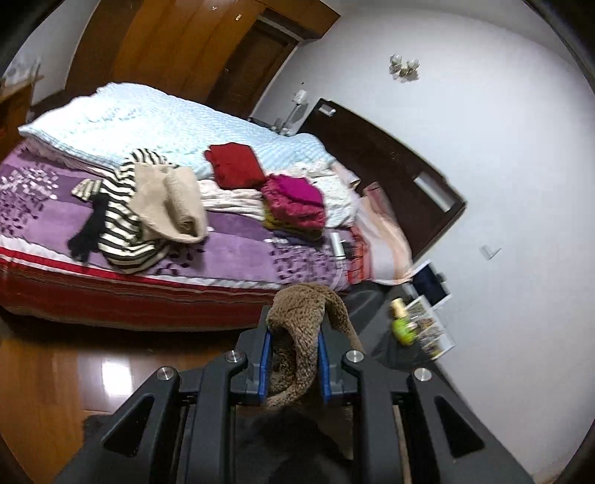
Comparing how far the spot at pixel (305, 80) and the spot at pixel (237, 63) are from the camera, the nearer is the spot at pixel (305, 80).
The distance from the spot at pixel (237, 63) to the spot at pixel (252, 105) is 2.8 feet.
Out of the spot at pixel (405, 275) and the spot at pixel (252, 105), closest to the camera is the spot at pixel (405, 275).
